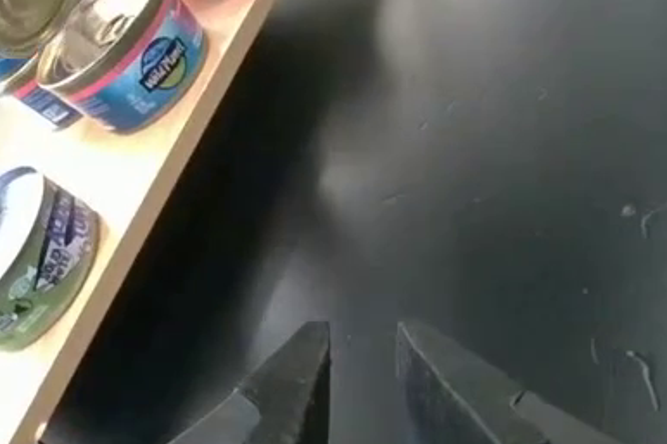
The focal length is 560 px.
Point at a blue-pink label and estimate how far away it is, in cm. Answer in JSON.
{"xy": [144, 83], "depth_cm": 27.5}
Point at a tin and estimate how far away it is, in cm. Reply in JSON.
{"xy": [6, 272], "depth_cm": 22.4}
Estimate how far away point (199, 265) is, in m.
0.284
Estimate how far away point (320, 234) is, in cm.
25.0
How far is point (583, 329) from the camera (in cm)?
17.1
